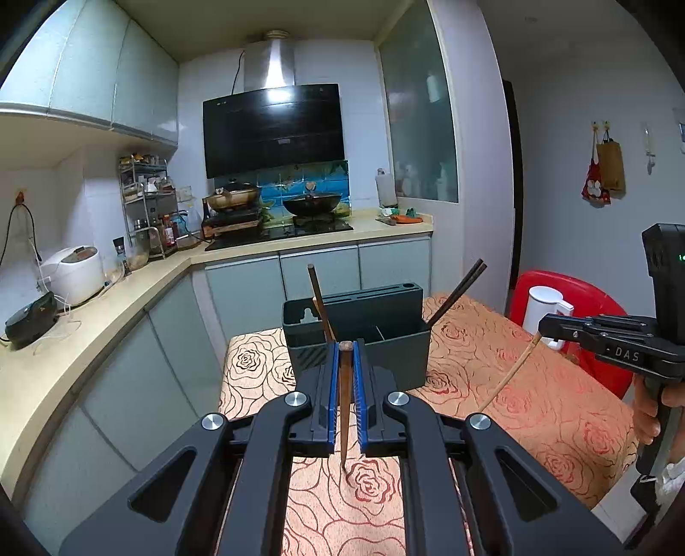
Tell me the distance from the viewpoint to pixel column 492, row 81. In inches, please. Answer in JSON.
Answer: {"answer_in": 30.0}
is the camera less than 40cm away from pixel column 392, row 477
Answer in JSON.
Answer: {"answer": true}
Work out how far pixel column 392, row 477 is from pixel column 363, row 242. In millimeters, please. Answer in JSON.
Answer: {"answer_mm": 1048}
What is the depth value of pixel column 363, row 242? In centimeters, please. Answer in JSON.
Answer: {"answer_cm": 121.3}
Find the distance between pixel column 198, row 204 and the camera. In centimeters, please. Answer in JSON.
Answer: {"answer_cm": 146.6}
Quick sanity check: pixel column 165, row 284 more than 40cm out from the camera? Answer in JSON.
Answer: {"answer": true}
